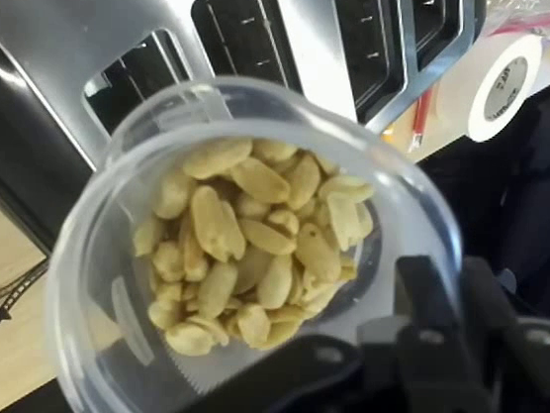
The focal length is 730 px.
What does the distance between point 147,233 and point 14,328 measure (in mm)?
424

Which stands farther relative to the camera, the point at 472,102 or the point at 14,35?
the point at 472,102

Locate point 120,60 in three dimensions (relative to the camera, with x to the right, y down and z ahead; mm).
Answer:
(-54, -51, 261)

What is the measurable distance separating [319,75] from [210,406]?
10.12 inches

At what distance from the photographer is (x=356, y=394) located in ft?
0.389

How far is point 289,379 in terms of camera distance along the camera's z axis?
112 mm

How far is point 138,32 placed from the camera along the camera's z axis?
0.853 feet

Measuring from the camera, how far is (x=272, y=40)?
0.309 m

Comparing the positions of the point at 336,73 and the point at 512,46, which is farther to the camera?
the point at 512,46

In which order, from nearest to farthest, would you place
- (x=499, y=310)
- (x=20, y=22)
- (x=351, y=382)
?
(x=351, y=382), (x=499, y=310), (x=20, y=22)

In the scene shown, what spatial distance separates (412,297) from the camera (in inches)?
5.80

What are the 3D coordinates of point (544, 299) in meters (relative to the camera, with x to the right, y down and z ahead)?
(1.306, 0.451, 3.445)

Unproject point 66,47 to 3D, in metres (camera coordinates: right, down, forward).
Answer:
(-0.067, -0.052, 0.242)

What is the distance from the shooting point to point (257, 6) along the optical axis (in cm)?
29.4

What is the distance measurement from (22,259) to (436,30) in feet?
1.099

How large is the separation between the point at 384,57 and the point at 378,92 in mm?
22

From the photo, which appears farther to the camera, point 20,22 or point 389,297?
point 20,22

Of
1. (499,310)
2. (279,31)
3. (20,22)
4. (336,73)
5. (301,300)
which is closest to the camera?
(499,310)

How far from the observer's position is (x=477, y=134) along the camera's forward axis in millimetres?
893

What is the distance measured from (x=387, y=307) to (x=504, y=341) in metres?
0.065

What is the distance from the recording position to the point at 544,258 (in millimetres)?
3338

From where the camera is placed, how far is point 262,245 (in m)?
0.186

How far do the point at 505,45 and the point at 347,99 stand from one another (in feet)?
1.677
